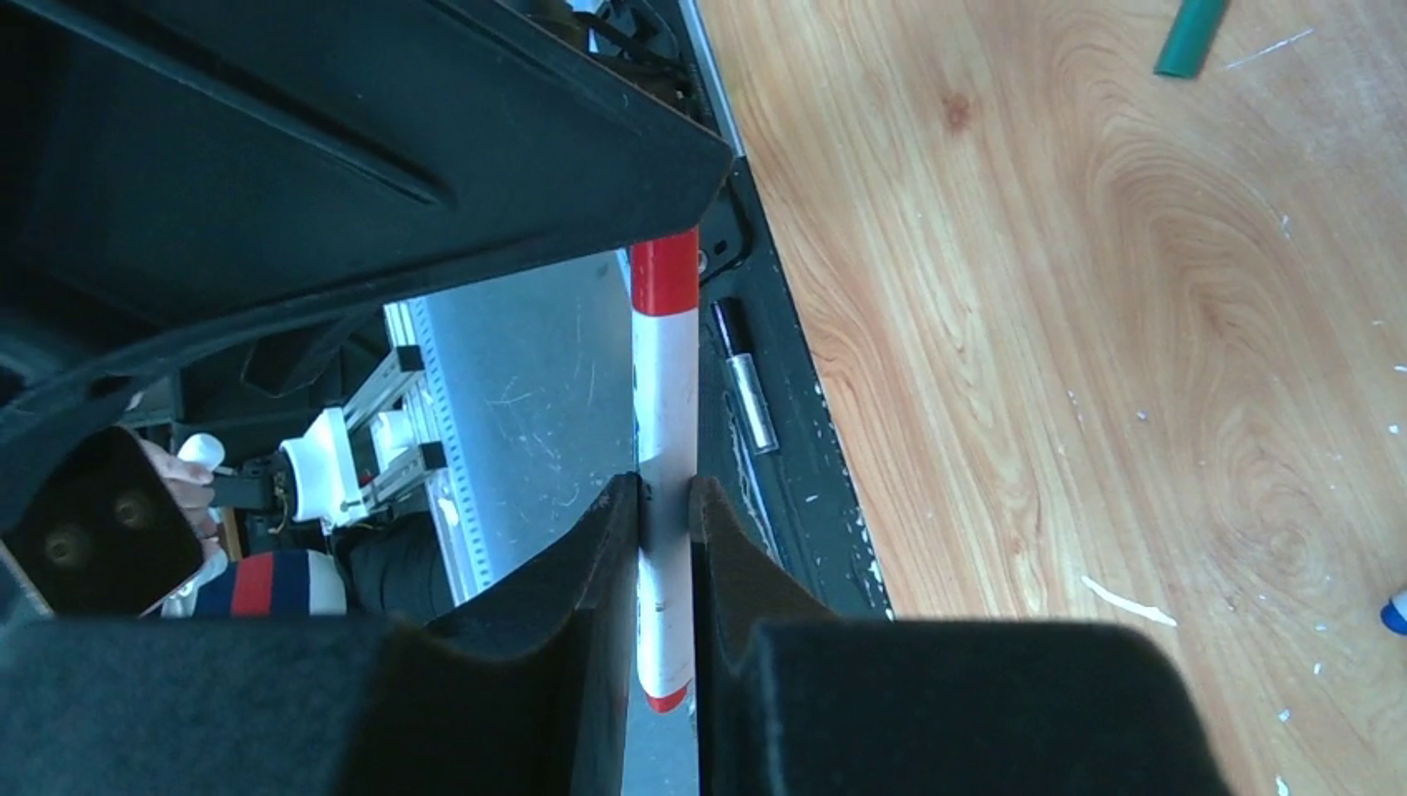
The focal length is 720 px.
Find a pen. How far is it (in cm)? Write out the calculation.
Pixel: (664, 415)
Edge pixels: (637, 470), (696, 470)
Size in the image = 696 − 637 = 59 px
Physical size ≈ 1.1 cm
Distance from the camera = focal length × physical size ÷ size in the image = 720 × 1.1 ÷ 59 = 13.4 cm
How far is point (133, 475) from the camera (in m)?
0.17
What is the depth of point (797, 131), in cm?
36.4
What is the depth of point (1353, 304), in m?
0.21
